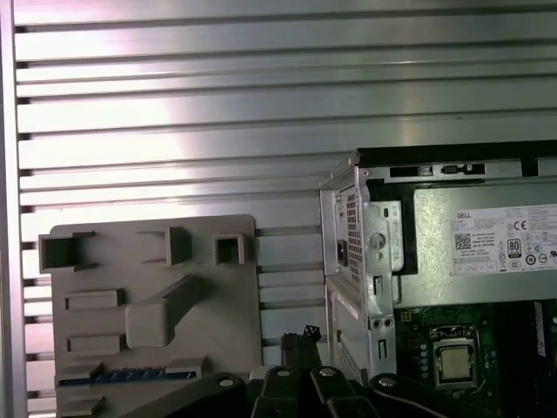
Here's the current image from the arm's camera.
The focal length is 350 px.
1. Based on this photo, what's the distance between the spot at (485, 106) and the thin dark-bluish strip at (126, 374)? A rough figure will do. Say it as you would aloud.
Forty-eight centimetres
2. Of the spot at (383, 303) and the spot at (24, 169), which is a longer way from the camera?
The spot at (24, 169)
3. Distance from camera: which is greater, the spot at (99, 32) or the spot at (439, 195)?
The spot at (99, 32)
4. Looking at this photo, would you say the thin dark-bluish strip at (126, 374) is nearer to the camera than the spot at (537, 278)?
No
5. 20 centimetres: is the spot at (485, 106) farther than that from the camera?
Yes
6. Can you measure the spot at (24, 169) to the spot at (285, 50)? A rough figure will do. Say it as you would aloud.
Thirty-one centimetres
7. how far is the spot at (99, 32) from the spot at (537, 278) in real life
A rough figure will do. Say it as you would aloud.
Forty-seven centimetres
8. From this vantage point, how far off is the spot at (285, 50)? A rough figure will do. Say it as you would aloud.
Thirty-eight centimetres
